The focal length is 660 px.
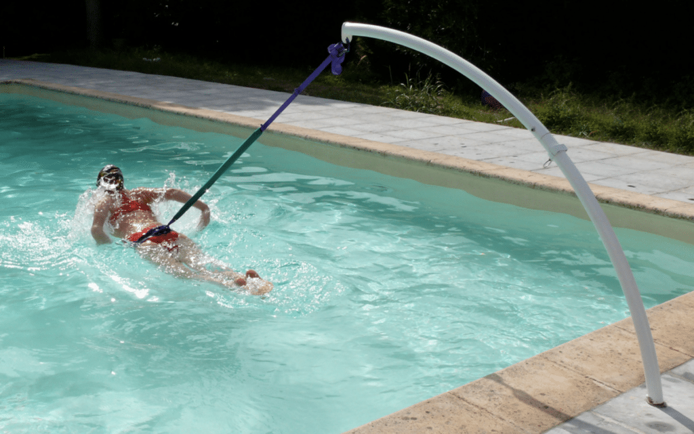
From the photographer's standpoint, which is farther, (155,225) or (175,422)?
(155,225)

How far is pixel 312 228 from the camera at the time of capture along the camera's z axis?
20.1 ft

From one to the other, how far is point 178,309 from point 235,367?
0.88 m

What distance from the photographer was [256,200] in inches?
267

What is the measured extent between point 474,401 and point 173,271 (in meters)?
2.71

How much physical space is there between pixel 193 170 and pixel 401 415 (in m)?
5.71

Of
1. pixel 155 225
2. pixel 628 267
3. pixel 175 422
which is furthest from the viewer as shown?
pixel 155 225

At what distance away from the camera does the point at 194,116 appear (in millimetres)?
9641

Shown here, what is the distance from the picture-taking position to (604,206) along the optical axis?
588 centimetres

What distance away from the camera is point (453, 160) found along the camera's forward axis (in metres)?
7.12

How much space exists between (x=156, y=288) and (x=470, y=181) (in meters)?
3.46

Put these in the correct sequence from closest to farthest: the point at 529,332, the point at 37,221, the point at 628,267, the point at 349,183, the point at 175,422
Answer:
the point at 628,267, the point at 175,422, the point at 529,332, the point at 37,221, the point at 349,183

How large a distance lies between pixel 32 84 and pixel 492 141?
28.7 feet

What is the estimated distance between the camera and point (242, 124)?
355 inches

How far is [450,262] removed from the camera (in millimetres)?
5375

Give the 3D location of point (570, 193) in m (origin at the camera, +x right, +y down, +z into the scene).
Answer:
(2.05, -0.22, 6.10)

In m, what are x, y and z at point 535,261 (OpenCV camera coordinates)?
(1.53, 0.36, 5.40)

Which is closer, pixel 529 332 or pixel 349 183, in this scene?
pixel 529 332

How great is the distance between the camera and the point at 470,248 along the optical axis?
564 centimetres

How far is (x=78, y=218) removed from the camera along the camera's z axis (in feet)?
18.6

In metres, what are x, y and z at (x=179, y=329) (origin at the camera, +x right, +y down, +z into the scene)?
(-1.09, 0.73, 4.31)

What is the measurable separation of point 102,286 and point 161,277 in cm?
44

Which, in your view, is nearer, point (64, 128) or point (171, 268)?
point (171, 268)
